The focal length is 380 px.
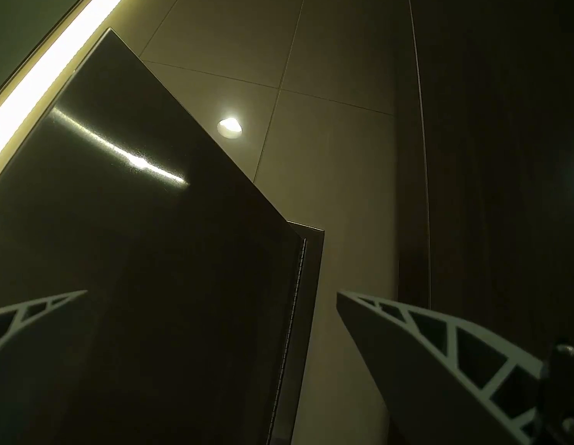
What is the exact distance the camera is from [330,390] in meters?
0.479

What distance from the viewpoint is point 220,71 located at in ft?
2.348

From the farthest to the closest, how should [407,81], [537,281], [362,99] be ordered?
1. [362,99]
2. [407,81]
3. [537,281]

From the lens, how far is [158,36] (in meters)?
0.739

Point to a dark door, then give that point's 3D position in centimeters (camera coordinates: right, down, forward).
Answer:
[527,136], at (27.1, -9.3, 42.0)

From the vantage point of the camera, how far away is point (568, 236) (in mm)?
365

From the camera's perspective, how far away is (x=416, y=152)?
0.381 m

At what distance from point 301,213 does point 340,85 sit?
31.5 cm

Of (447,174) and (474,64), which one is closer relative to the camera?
(447,174)

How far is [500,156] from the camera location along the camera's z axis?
0.393 metres

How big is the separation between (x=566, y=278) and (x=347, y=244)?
0.968 ft

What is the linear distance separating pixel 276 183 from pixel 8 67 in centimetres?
55.0

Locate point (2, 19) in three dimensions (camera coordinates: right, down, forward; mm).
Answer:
(-612, -449, 651)

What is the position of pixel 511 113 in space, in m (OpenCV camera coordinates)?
(0.261, -0.122, 0.432)

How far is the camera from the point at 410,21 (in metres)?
0.480

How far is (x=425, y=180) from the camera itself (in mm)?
352

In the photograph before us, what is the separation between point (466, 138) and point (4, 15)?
3.031 ft

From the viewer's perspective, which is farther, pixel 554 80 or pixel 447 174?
pixel 554 80
